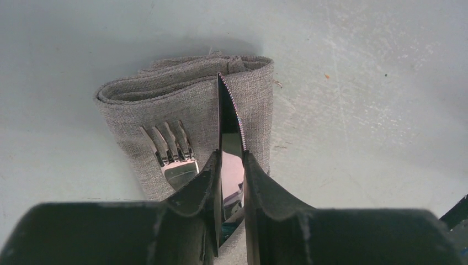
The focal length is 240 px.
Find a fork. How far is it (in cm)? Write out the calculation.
Position in the image: (177, 163)
Edges: (156, 159), (189, 142)
Size in pixels = sqrt((189 - 156)**2 + (159 - 142)**2) = 37 px
Actual size ~ 2.3 cm
Distance from the camera = focal length * actual size / size in pixels = 240 * 2.3 / 37 = 14.9 cm
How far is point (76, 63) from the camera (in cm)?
12.9
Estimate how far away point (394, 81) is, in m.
0.168
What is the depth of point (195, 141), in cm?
14.1
